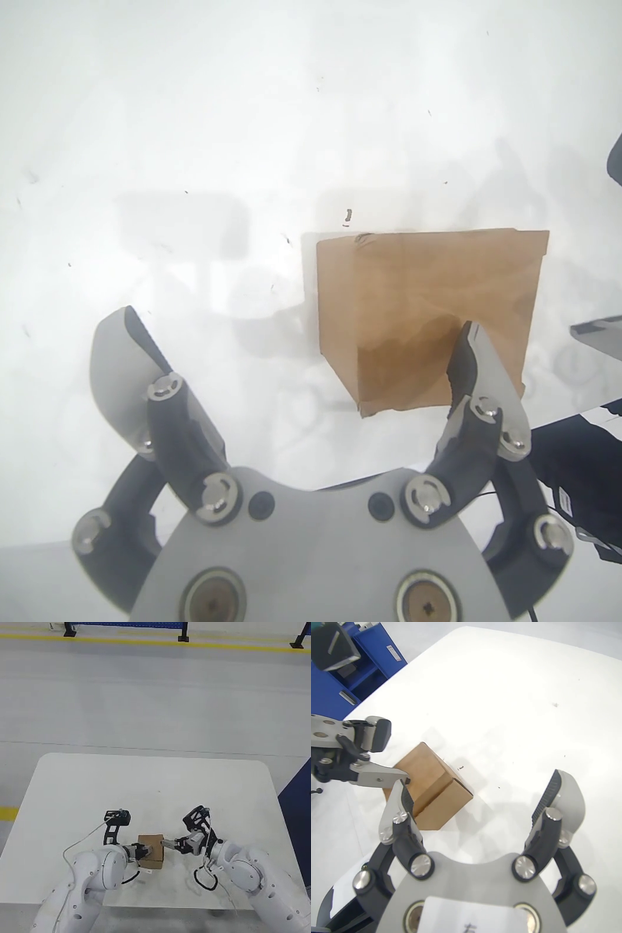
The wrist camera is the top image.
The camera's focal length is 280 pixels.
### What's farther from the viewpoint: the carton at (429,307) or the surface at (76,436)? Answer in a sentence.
Out of the carton at (429,307) and the surface at (76,436), the one further from the camera is the surface at (76,436).

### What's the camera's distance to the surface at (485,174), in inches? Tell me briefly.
The surface at (485,174) is at a depth of 7.8 inches.

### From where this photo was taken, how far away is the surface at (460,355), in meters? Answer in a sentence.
The estimated depth of the surface at (460,355) from the camera is 0.104 meters.

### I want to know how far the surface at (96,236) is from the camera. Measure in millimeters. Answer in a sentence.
The distance between the lens and the surface at (96,236) is 163 millimeters.

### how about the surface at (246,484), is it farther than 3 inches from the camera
no

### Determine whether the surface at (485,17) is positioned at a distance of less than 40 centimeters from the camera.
yes

